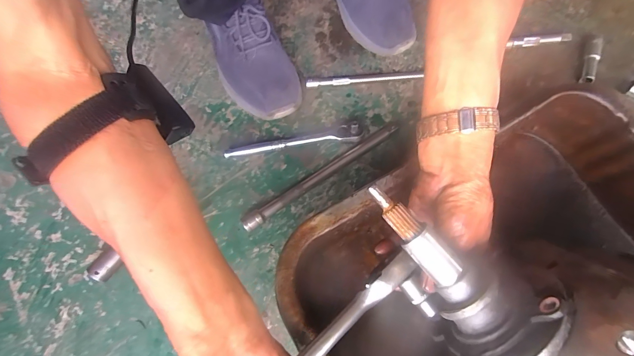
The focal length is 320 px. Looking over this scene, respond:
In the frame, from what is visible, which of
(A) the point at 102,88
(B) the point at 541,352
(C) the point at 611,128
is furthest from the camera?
(C) the point at 611,128

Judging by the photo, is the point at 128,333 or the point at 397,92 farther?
the point at 397,92

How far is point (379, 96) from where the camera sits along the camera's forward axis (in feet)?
1.570

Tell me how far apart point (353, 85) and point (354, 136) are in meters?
0.094

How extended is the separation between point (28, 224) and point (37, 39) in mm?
339

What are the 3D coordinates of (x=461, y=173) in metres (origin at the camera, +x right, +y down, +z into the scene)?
(0.121, -0.004, 0.269)

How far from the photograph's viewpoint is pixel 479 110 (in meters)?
0.260

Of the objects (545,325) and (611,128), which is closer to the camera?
(545,325)

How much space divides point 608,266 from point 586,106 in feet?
0.771

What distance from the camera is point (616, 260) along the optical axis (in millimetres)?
222

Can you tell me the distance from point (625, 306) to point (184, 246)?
278 millimetres

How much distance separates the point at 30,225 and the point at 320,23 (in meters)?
0.499

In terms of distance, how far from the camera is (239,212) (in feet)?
1.420

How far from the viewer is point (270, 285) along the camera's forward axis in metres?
0.403

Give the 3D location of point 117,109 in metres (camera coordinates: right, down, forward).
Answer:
(-0.138, -0.047, 0.221)

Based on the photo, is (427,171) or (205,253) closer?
(205,253)

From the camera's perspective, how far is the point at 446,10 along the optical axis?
265 mm

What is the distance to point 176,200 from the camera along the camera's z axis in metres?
0.230

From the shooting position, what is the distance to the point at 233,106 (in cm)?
47.0

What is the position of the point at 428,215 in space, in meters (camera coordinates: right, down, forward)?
(0.103, 0.035, 0.295)

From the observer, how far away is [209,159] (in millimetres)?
450

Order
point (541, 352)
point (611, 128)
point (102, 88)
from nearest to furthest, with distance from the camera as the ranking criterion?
1. point (541, 352)
2. point (102, 88)
3. point (611, 128)

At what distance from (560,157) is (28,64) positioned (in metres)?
0.562
